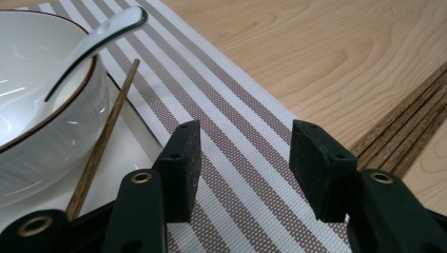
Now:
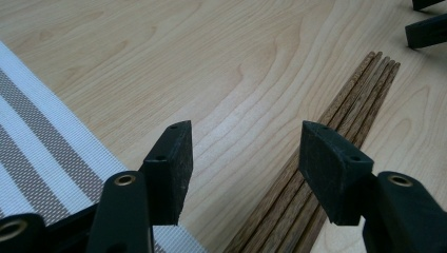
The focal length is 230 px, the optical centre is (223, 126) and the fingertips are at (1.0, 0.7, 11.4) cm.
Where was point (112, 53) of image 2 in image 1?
[247, 28]
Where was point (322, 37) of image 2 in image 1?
[410, 40]
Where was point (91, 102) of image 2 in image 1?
[239, 55]
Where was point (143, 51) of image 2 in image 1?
[270, 29]
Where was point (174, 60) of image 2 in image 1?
[294, 39]
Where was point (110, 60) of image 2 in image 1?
[247, 32]
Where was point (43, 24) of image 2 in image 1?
[196, 4]
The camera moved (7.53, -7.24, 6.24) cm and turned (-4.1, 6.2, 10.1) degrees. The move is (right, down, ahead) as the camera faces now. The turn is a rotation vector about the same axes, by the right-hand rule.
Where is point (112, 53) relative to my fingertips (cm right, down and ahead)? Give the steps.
Same point in image 1: (247, 28)
Lens distortion: small
With the camera's turn undone = (247, 28) rotated by (4.1, -6.2, -10.1) degrees = (203, 8)
Disparity in x = 203 − 112 = 91 px
Pixels from centre = 203 − 223 = -20 px
Depth = (focal length × move right − pixels from centre × move ahead) / disparity = (230 × 7.53 − (-20) × 6.24) / 91 = (1731.9 − (-124.8)) / 91 = 1856.7 / 91 = 20.4 cm
Right of the camera ≈ -10.0 cm
Down from the camera ≈ -6.6 cm
Offset = (right, down, depth) − fingertips = (-10.0, -6.6, 20.4) − (1.0, 0.7, 11.4) = (-11.0, -7.3, 9.0) cm
Between the fingers? no
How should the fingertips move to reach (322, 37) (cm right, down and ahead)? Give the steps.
Same point in image 1: (410, 40)
Lens distortion: small
With the camera's turn undone = (410, 40) rotated by (4.1, -6.2, -10.1) degrees = (359, 0)
Disparity in x = 359 − 322 = 37 px
Pixels from centre = 359 − 223 = 136 px
Depth = (focal length × move right − pixels from centre × move ahead) / disparity = (230 × 7.53 − 136 × 6.24) / 37 = (1731.9 − 848.64) / 37 = 883.26 / 37 = 23.9 cm
Right of the camera = (x − centre x) × depth / focal length = (322 − 223) × 23.9 / 230 = 10.3 cm
Down from the camera = (y − centre y) × depth / focal length = (37 − 126) × 23.9 / 230 = -9.2 cm
Offset = (right, down, depth) − fingertips = (10.3, -9.2, 23.9) − (1.0, 0.7, 11.4) = (9.3, -9.9, 12.5) cm
Between the fingers? no
